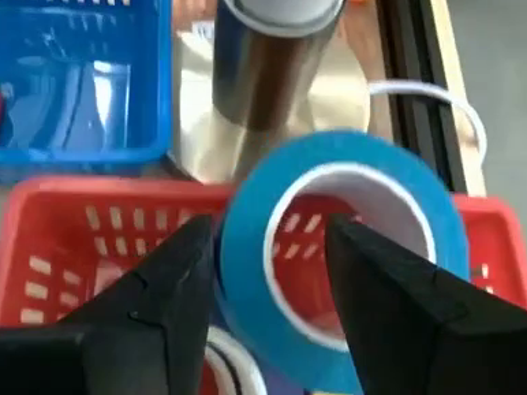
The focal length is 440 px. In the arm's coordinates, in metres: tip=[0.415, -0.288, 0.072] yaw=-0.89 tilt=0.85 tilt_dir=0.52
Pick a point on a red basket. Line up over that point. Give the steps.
Red basket: pixel (86, 223)
Going straight down, the gripper lands at: (276, 228)
Error right in the picture ≈ -0.051 m
Error up in the picture ≈ 0.009 m
Picture right, in the arm's axes = (cos(yaw), sin(yaw)) = (cos(-0.89), sin(-0.89)) = (0.629, -0.777)
Picture up, in the arm's axes = (-sin(yaw), cos(yaw)) = (0.777, 0.629)
Move = error right · picture right + error up · picture up = -0.051 · (0.629, -0.777) + 0.009 · (0.777, 0.629) = (-0.025, 0.045) m
New position = tip + move = (0.415, -0.288) + (-0.025, 0.045) = (0.390, -0.243) m
Distance to move = √((-0.025)² + 0.045²) = 0.051 m
Lined up before moving (within 0.02 m)? 0.051 ≥ 0.02, so no
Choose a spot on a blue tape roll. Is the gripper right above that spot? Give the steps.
Blue tape roll: pixel (342, 164)
Going straight down, the gripper lands at: (276, 228)
Error right in the picture ≈ 0.014 m
Error up in the picture ≈ 0.014 m
Picture right, in the arm's axes = (cos(yaw), sin(yaw)) = (cos(-0.89), sin(-0.89)) = (0.629, -0.777)
Picture up, in the arm's axes = (-sin(yaw), cos(yaw)) = (0.777, 0.629)
Move = error right · picture right + error up · picture up = 0.014 · (0.629, -0.777) + 0.014 · (0.777, 0.629) = (0.020, -0.002) m
New position = tip + move = (0.415, -0.288) + (0.020, -0.002) = (0.435, -0.290) m
Distance to move = √(0.020² + (-0.002)²) = 0.02010 m
Lined up (within 0.02 m)? 0.02010 ≥ 0.02, so no
